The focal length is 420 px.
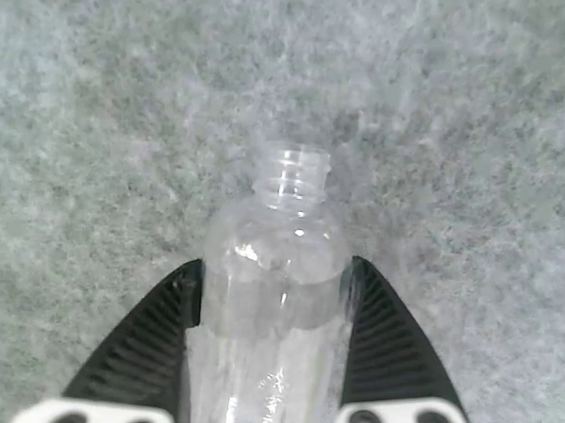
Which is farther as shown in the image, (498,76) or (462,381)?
(462,381)

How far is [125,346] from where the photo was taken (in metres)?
0.09

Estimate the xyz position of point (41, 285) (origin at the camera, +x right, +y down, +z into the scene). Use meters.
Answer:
(-0.078, 0.024, 0.140)

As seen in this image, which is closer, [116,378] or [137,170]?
[116,378]

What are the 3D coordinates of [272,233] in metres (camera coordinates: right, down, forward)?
(-0.003, 0.006, 0.124)

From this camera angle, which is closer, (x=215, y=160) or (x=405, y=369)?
(x=405, y=369)

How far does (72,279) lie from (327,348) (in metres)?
0.09

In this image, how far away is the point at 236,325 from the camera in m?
0.13

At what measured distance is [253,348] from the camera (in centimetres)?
13.6

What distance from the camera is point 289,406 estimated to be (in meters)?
0.15

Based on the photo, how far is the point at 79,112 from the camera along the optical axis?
0.12 metres

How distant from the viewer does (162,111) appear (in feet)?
0.39

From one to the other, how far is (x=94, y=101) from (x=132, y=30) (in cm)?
2.2

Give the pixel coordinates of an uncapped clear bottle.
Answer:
[275,235]

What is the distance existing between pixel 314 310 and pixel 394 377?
4.7 cm

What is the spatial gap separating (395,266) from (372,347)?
0.155 ft

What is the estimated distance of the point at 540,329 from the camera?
150 millimetres

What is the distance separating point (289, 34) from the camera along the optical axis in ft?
0.36
